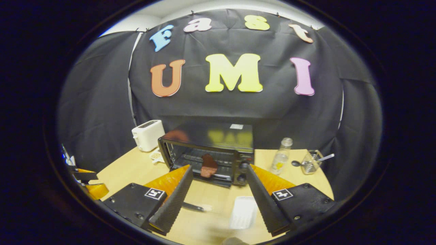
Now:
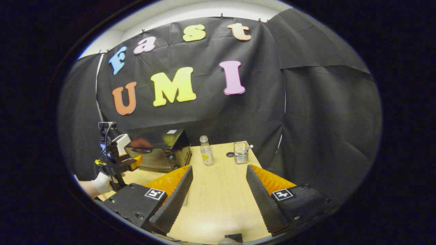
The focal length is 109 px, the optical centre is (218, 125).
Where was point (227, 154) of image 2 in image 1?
[291, 162]
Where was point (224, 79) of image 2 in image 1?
[295, 76]
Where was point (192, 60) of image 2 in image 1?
[259, 49]
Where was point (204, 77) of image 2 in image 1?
[272, 68]
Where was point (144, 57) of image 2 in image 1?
[198, 36]
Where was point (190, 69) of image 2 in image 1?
[257, 57]
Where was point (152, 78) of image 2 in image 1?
[207, 58]
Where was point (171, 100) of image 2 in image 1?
[231, 88]
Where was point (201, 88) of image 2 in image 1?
[269, 81]
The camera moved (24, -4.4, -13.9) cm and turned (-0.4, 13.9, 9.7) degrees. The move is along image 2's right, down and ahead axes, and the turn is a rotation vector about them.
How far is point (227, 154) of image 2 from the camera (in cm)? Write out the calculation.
In image 1: (291, 162)
Lens distortion: too large to triangulate
Depth ~ 63.9 cm
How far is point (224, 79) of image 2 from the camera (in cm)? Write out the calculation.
In image 1: (295, 76)
Lens distortion: too large to triangulate
Depth ~ 72.5 cm
